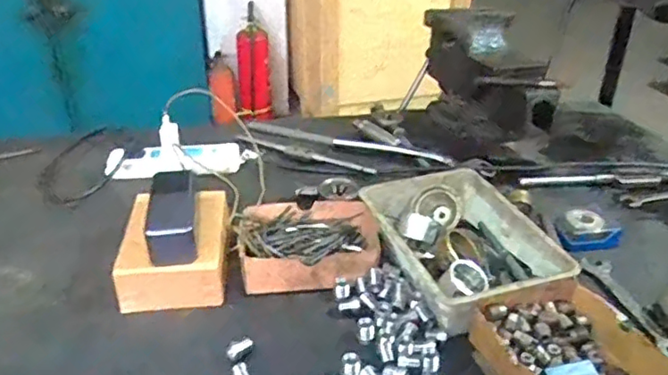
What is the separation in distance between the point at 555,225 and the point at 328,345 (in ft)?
1.251

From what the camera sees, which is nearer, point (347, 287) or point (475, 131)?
point (347, 287)

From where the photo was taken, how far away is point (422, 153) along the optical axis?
40.68 inches

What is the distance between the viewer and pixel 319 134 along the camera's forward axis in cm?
112.2

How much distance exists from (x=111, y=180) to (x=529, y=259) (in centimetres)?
64.0

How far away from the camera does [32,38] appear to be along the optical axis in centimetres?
240.2

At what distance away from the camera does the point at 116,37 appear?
244.4cm

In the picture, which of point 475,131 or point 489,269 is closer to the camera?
point 489,269

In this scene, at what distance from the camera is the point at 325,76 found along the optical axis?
2.393 metres

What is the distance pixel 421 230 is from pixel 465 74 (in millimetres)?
440

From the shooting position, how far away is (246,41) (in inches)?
96.72

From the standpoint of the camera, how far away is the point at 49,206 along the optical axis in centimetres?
90.3

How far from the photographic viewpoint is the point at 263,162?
985 mm

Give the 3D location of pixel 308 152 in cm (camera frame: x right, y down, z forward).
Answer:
(-4.5, -6.2, 105.2)

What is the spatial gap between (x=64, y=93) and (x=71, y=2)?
41.2 cm

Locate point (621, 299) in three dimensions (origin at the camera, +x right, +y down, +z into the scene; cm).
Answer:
(35.7, 13.9, 74.4)

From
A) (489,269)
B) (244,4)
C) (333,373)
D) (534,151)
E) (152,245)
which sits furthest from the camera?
(244,4)

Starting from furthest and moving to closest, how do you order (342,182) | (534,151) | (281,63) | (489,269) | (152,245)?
(281,63) > (534,151) > (342,182) > (489,269) > (152,245)

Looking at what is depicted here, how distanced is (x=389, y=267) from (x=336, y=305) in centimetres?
9.5

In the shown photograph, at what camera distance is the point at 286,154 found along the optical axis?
3.457 ft

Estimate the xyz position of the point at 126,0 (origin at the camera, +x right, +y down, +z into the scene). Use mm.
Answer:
(-819, -738, 2361)

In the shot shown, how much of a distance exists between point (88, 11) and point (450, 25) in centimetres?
176.5

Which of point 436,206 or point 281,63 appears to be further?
point 281,63
